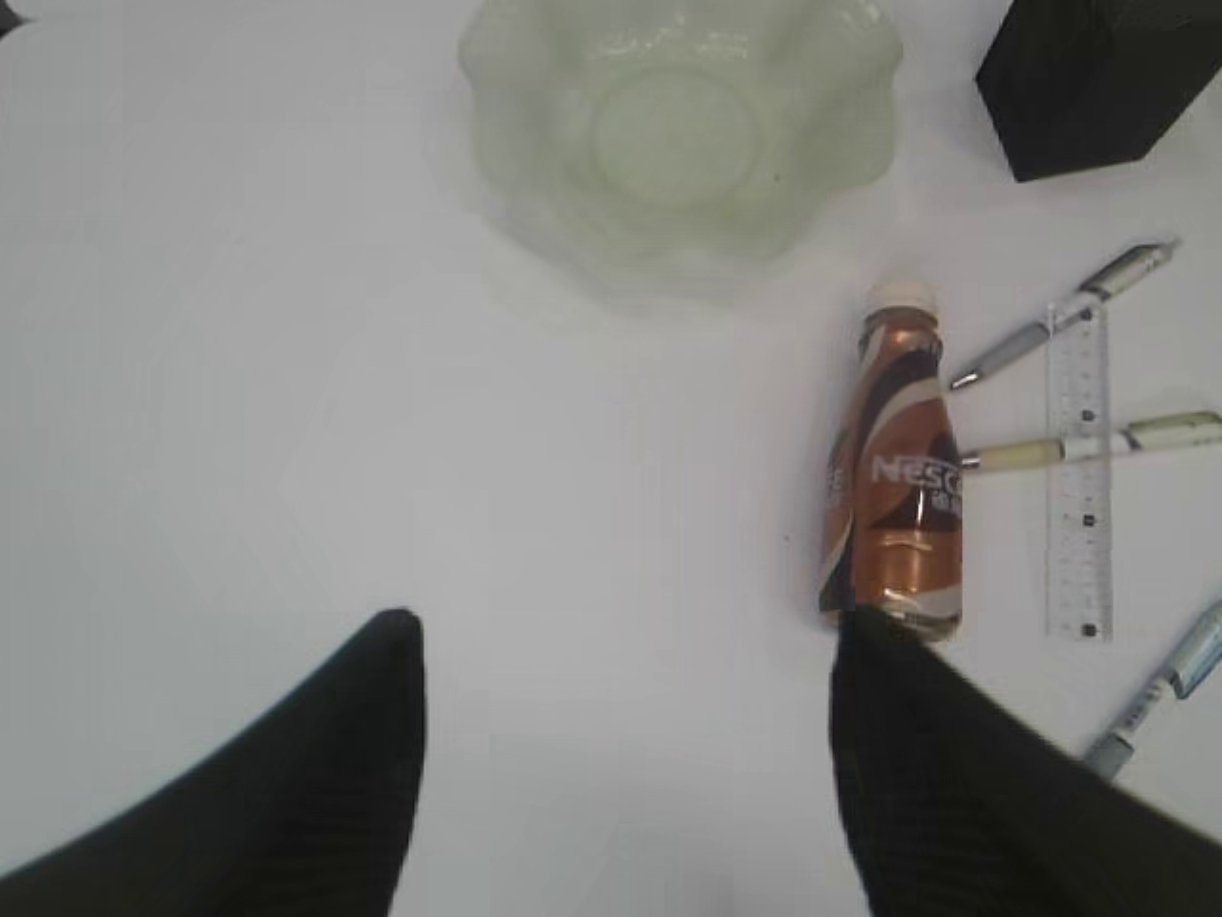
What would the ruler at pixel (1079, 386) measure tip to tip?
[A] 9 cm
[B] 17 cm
B
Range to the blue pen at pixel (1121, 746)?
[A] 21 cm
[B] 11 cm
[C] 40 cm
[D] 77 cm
C
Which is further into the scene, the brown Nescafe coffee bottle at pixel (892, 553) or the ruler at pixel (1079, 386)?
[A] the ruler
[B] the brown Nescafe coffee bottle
A
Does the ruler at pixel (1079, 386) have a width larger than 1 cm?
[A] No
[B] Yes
B
